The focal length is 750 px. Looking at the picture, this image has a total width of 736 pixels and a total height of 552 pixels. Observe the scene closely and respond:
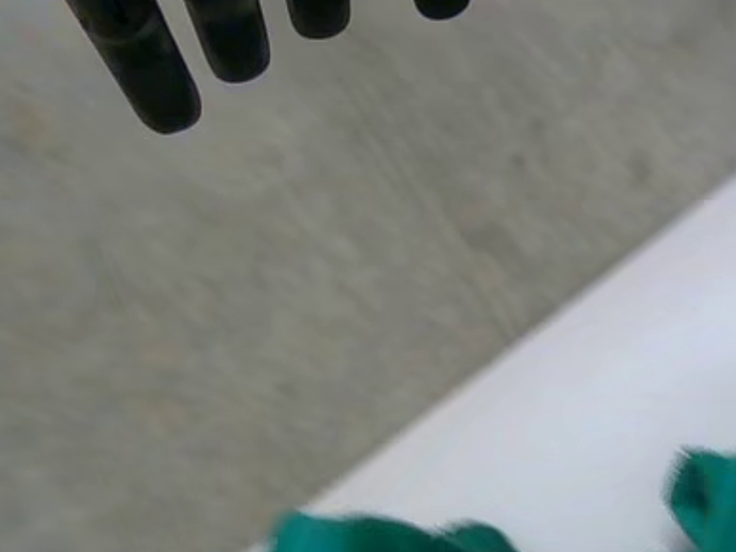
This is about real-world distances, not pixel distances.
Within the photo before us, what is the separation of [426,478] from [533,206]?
0.290m

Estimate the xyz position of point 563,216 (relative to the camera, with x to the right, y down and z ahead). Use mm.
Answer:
(199, -61, 743)

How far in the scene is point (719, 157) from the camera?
77.5cm

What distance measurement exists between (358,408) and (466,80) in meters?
0.329

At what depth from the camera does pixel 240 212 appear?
2.238 feet

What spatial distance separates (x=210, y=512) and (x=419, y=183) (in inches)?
14.12

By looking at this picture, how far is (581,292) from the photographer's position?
0.752 m

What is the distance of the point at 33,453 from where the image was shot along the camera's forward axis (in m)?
0.659

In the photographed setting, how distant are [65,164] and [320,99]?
219 millimetres

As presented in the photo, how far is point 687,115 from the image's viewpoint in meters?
0.764

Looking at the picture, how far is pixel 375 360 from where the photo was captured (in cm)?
71.5

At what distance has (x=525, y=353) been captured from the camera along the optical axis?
2.320 ft

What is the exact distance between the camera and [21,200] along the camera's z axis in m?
0.644

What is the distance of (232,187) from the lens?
0.679m

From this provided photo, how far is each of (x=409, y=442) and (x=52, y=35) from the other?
45.9 cm

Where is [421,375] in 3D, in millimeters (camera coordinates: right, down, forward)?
(53, 97, 724)

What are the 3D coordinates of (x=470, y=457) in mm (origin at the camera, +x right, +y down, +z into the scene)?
(86, 151, 612)

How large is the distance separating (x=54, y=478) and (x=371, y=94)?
0.435 m
